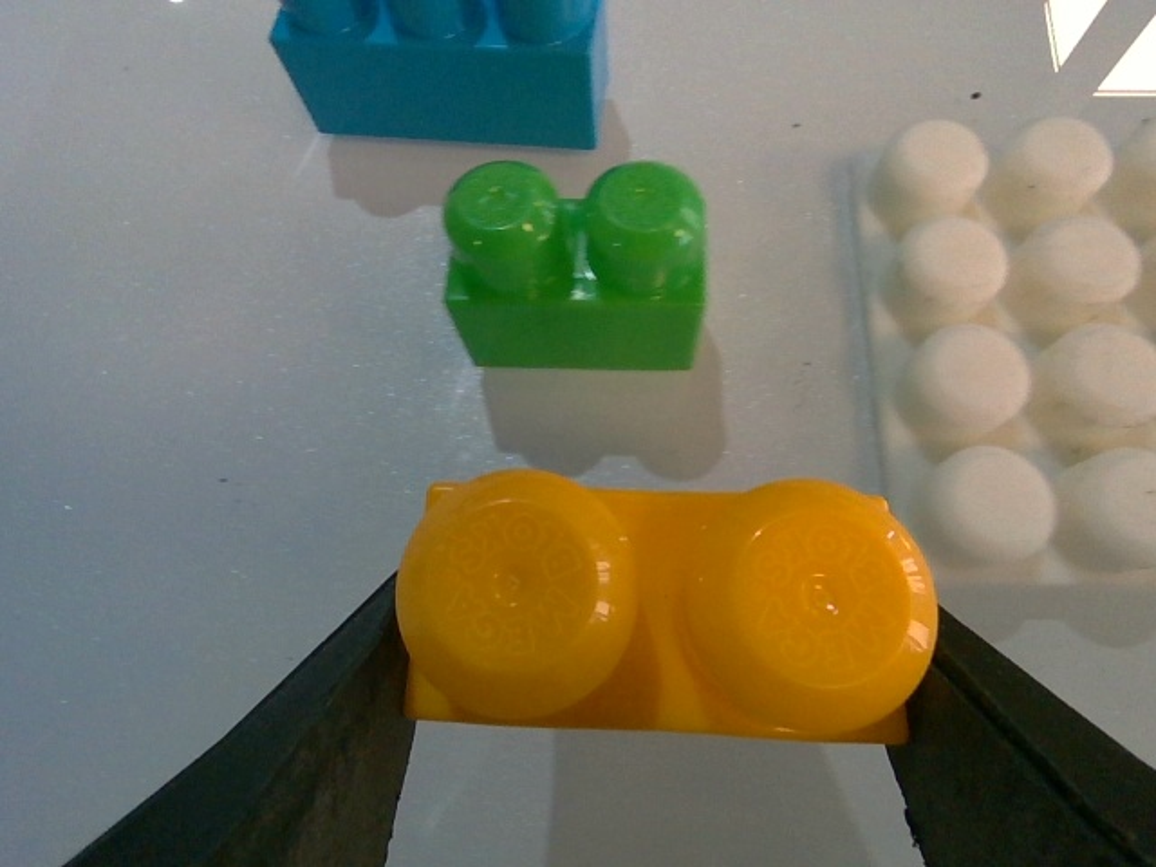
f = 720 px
the yellow block aperture needed ... 3 cm
the yellow block end-to-end length ... 6 cm
the yellow block camera depth ... 7 cm
